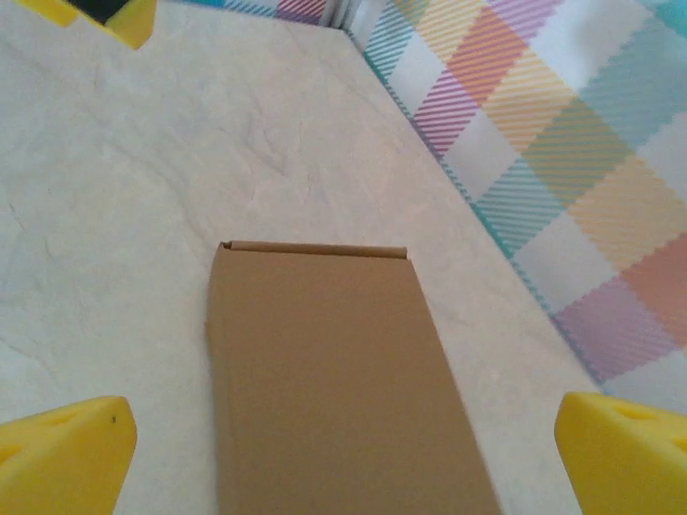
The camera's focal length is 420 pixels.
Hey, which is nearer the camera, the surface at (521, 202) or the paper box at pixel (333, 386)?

the paper box at pixel (333, 386)

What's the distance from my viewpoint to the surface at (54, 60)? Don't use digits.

four hundred sixteen millimetres

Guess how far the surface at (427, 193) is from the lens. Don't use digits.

five hundred twenty-eight millimetres

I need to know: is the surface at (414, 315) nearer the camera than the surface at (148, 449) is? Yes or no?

no

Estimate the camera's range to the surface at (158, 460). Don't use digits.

two hundred fifty-six millimetres

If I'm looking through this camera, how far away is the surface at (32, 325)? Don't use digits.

two hundred seventy-two millimetres

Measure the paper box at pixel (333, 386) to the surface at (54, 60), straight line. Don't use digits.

four hundred twenty-two millimetres

